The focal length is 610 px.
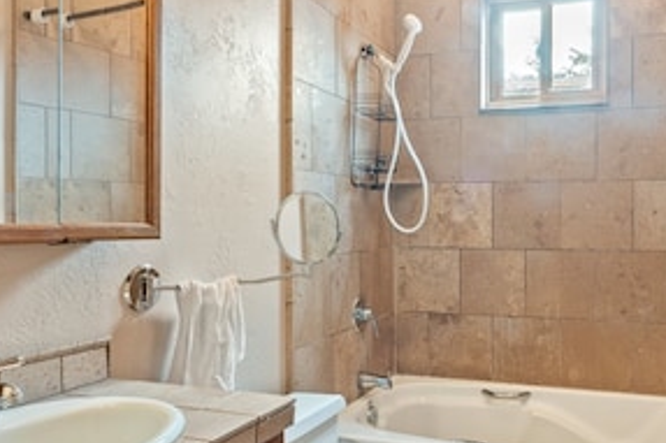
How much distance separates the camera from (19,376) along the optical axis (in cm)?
140

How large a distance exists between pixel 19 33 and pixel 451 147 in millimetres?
2037

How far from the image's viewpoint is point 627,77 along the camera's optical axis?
8.69 feet

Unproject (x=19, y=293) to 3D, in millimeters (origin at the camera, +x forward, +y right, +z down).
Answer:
(1421, -628, 154)

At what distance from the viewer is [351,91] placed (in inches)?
109

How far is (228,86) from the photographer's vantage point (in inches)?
79.6

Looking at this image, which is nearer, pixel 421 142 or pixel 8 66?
pixel 8 66

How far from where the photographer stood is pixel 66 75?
1.51 metres

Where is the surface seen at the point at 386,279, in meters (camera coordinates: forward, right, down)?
(3.10, 0.29, 0.30)

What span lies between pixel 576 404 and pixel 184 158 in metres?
1.96

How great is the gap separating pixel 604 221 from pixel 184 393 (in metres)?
2.06

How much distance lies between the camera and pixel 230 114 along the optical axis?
203 cm

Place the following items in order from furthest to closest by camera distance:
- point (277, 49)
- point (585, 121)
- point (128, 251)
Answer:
1. point (585, 121)
2. point (277, 49)
3. point (128, 251)

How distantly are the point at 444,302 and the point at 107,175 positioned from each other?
1.88 meters

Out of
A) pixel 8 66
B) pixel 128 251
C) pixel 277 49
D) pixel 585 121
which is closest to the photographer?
pixel 8 66

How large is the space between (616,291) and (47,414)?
2295 millimetres

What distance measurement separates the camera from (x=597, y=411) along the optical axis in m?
2.54

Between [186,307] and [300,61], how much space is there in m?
1.08

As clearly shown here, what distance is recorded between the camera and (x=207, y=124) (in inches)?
76.2

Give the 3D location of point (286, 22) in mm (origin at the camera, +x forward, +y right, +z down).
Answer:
(2313, -143, -718)

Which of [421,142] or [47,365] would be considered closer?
[47,365]

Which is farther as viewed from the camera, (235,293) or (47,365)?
(235,293)

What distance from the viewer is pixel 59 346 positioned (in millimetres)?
1488
